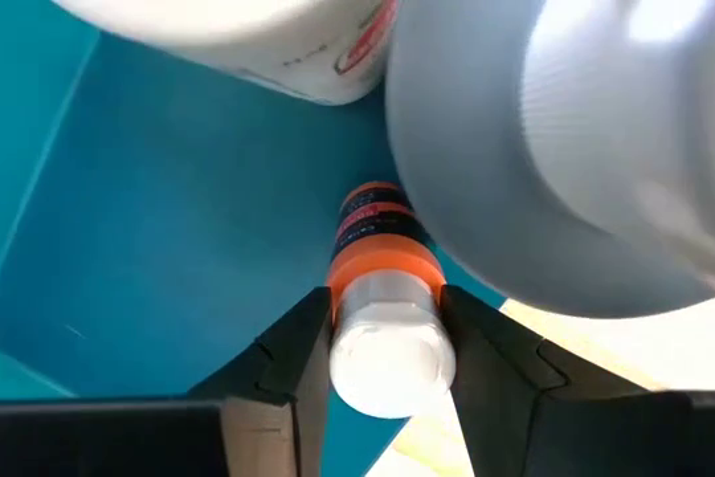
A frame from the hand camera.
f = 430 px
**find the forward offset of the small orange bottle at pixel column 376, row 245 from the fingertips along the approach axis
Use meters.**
~0.008 meters.

